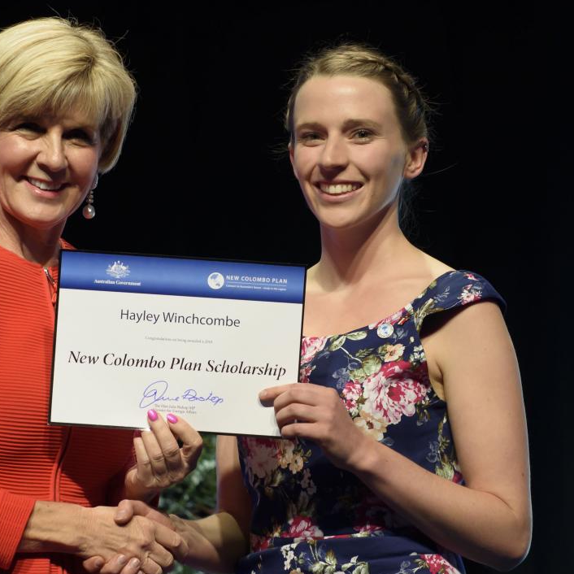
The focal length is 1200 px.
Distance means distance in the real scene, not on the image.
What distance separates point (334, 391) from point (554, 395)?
2.53 metres

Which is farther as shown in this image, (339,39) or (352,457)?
(339,39)

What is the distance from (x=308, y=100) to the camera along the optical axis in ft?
6.18

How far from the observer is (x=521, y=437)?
1.72 metres

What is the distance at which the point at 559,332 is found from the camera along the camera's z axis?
13.3 ft

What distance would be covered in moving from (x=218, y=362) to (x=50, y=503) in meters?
0.30

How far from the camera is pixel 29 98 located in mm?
1690

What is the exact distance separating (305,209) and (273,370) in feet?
8.29

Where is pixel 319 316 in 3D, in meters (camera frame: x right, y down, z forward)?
(0.05, 0.05, 1.86)

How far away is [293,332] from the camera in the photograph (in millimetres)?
1652

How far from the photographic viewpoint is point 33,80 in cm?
169

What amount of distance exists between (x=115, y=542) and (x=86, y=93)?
641 millimetres

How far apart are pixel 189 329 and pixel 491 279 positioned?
2.62 meters

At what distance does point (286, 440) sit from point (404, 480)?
0.76 feet

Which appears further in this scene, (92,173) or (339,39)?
(339,39)

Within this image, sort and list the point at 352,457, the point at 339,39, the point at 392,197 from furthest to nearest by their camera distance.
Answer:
1. the point at 339,39
2. the point at 392,197
3. the point at 352,457

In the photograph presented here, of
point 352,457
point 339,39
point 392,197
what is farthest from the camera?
point 339,39

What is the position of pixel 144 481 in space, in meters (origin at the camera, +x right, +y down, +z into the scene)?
(-0.20, 0.27, 1.66)

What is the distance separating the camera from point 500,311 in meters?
1.75

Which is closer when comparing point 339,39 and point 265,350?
point 265,350

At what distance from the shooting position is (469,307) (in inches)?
67.8

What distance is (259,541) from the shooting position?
5.85 ft

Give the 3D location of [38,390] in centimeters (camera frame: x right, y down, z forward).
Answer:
(-34, 14, 164)
